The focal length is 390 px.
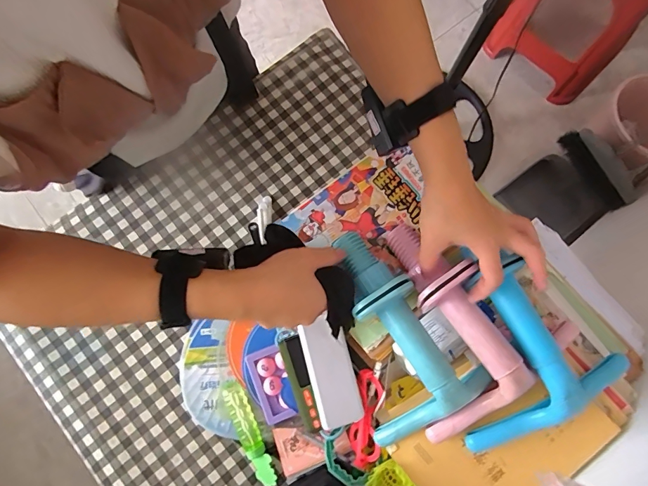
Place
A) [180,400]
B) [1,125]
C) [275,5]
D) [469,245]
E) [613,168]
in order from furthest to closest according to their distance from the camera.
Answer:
[275,5] > [613,168] > [180,400] > [469,245] > [1,125]

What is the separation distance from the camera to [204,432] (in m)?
0.53

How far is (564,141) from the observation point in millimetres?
1082

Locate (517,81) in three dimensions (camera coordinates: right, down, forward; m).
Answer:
(0.669, -0.557, 1.332)

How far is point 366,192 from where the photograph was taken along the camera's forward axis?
1.590ft

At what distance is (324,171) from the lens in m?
0.60

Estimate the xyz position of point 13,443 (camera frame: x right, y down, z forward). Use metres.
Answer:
(-0.958, 0.618, 1.248)

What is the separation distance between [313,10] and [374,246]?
1167 millimetres

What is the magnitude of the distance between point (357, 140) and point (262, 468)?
0.47 m

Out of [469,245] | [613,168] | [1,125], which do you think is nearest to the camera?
[1,125]

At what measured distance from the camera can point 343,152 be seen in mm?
603

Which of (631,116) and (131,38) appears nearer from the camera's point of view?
(131,38)

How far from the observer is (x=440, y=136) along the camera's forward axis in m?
0.33

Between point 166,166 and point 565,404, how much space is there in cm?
58.4

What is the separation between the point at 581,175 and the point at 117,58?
1254mm

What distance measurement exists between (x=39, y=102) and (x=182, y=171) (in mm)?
366

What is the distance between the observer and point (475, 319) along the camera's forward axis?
0.40m

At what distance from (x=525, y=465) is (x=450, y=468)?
81mm

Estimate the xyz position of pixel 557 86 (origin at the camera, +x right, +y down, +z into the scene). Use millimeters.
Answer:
(756, -508, 1244)

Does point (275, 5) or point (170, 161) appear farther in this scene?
point (275, 5)

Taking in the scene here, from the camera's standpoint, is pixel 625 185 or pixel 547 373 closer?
pixel 547 373

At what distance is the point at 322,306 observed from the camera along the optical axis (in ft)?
1.24

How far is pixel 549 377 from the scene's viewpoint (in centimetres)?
39.0
